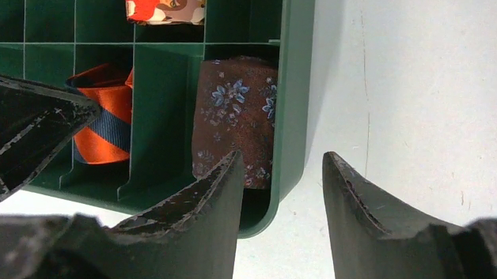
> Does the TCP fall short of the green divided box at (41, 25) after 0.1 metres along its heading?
Yep
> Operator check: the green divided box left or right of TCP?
Left
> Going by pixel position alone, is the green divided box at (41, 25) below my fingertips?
Nope
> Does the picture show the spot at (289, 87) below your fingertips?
Nope
